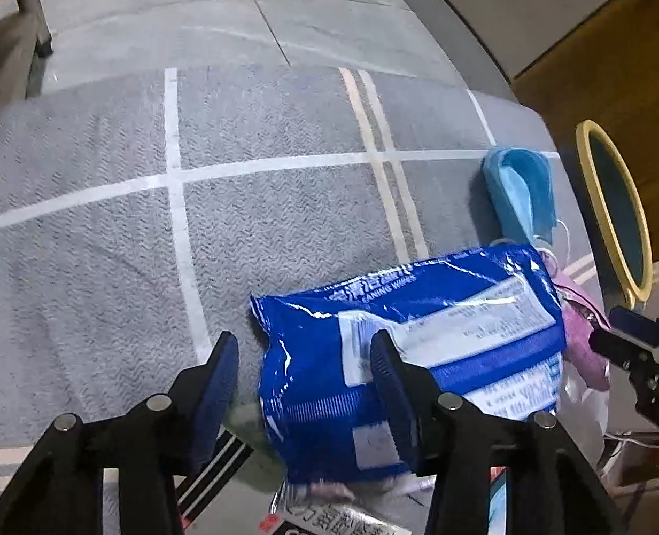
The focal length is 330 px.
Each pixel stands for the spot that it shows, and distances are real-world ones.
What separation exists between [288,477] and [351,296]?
86mm

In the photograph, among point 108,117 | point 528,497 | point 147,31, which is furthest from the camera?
point 147,31

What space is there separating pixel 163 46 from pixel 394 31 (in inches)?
19.71

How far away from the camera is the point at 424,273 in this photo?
163mm

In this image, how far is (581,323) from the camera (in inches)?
7.44

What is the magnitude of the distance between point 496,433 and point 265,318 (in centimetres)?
9.9

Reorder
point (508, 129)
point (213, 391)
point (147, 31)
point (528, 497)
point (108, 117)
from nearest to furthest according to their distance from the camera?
point (528, 497), point (213, 391), point (108, 117), point (508, 129), point (147, 31)

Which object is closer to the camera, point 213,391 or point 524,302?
point 213,391

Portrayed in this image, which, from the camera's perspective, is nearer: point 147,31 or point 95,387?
point 95,387

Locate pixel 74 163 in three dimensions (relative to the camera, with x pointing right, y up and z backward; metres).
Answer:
(-0.127, 0.052, -0.122)

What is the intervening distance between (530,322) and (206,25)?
0.616 m

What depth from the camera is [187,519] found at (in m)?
0.096

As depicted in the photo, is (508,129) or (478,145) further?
(508,129)

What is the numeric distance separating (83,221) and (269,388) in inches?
4.47

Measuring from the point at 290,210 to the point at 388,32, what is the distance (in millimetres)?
673

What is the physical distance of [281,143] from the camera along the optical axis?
0.167 meters

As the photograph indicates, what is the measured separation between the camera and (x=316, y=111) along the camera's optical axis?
181 mm

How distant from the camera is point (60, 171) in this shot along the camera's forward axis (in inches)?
4.65

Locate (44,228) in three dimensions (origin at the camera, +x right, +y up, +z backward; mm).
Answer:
(-134, 18, -111)

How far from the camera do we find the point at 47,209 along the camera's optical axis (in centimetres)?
11.3

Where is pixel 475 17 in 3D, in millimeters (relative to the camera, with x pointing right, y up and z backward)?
(342, 550, -521)

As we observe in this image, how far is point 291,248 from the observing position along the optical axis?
6.20 inches

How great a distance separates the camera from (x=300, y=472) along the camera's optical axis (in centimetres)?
10.8
